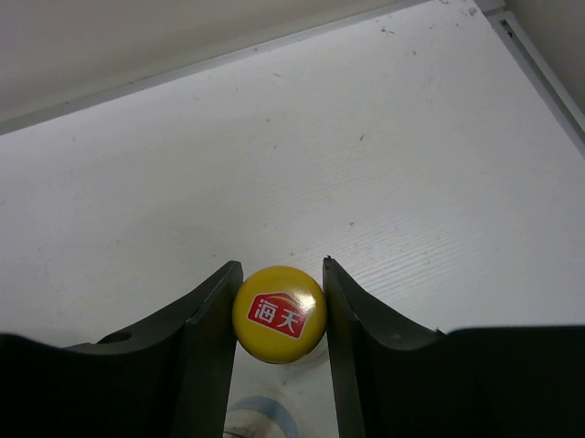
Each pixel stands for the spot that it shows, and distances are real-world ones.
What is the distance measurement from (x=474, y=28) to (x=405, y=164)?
19.2cm

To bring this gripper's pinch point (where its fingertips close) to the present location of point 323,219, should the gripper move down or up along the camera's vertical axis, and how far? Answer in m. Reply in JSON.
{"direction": "up", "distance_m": 0.022}

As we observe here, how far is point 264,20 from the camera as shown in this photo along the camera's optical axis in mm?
392

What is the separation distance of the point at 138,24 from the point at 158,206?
0.595ft

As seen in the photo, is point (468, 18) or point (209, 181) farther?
point (468, 18)

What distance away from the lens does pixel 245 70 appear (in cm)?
39.0

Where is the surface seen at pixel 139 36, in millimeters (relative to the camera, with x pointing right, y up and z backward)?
(-157, 189, -361)

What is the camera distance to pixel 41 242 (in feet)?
1.108

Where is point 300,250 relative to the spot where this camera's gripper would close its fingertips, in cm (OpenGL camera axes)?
(1.1, -0.6, -17.4)

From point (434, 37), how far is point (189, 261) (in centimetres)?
35.2

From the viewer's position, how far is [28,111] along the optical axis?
1.282ft

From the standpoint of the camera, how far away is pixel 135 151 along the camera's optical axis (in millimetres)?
365

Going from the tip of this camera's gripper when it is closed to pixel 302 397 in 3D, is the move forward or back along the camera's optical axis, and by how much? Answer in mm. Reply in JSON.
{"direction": "forward", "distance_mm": 135}

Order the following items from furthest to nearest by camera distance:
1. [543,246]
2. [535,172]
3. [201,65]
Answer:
[201,65]
[535,172]
[543,246]

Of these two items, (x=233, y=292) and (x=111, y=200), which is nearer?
(x=233, y=292)

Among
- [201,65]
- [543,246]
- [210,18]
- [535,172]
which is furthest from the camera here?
[201,65]

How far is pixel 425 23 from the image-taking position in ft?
1.313

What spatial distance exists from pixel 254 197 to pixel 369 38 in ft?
0.737

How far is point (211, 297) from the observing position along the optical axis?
3.98 inches

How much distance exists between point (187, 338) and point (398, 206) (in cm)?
28.6

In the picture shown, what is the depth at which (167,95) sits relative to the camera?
38.5cm

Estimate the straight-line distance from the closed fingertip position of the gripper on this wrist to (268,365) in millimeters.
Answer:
177

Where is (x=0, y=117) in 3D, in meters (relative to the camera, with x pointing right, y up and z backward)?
(-0.322, 0.115, -0.389)

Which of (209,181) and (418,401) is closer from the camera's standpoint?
(418,401)

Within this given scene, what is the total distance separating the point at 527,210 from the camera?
0.324 meters

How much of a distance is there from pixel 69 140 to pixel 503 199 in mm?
436

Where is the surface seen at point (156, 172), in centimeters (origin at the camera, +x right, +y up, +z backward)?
(-13.6, 5.0, -35.5)
